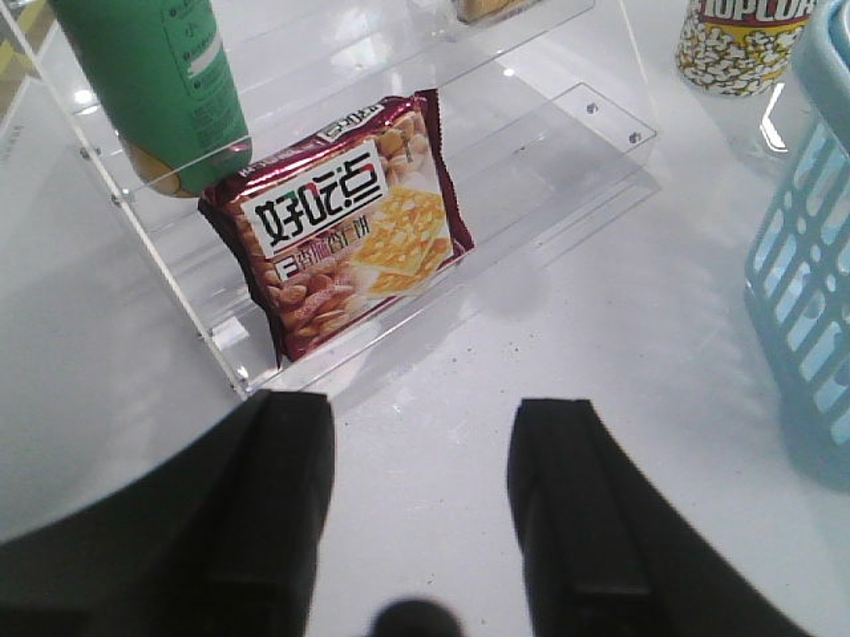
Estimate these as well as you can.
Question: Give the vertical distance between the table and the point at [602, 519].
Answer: ~0.279 metres

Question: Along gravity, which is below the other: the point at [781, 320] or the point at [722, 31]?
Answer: the point at [781, 320]

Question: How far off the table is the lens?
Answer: ~0.364 metres

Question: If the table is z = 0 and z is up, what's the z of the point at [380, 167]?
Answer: ~0.109 metres

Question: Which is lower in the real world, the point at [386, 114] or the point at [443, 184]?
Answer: the point at [443, 184]

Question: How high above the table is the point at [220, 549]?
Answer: ~0.282 metres

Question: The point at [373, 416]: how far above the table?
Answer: ~0.000 metres

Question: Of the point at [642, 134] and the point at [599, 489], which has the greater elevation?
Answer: the point at [599, 489]

